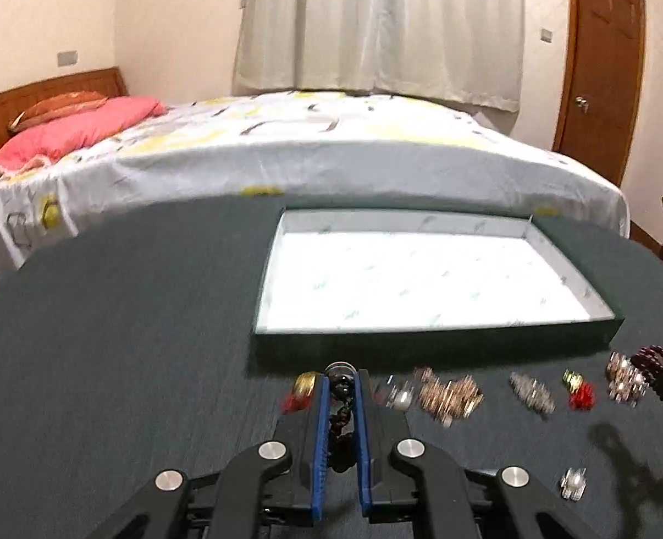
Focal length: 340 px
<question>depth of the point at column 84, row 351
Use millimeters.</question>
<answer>237</answer>
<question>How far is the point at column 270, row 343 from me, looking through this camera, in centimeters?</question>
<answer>22.0</answer>
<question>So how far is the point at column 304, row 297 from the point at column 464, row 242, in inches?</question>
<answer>8.6</answer>
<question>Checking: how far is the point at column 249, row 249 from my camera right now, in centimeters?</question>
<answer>39.0</answer>
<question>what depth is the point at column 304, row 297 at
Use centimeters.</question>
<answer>30.1</answer>
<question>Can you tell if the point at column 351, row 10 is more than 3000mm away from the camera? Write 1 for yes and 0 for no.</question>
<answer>0</answer>
